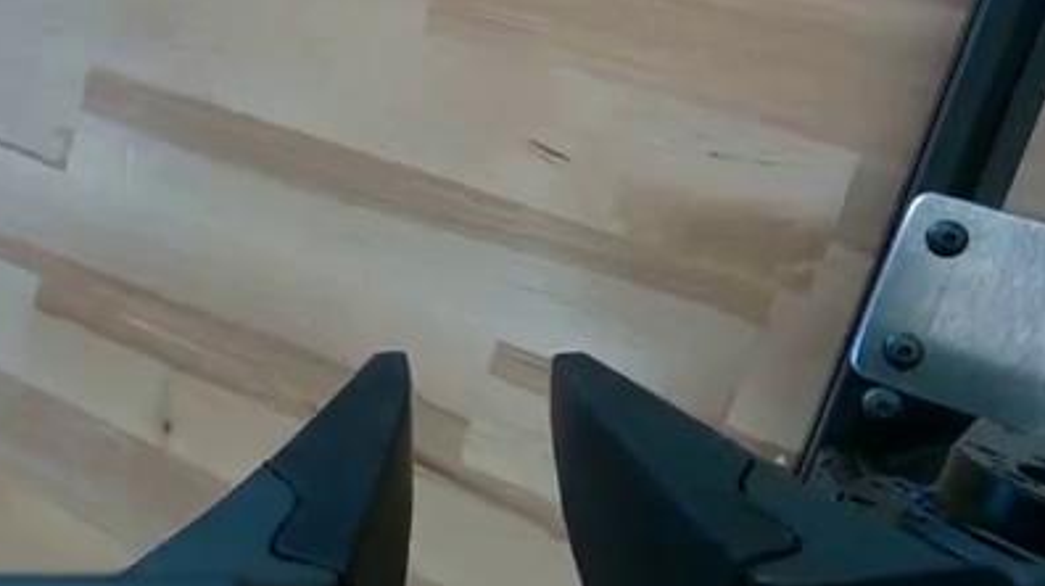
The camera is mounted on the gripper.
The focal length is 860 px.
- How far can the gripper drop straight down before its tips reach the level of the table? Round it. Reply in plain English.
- The drop is 17 centimetres.
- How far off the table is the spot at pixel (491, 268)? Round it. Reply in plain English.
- It's 0 centimetres up.
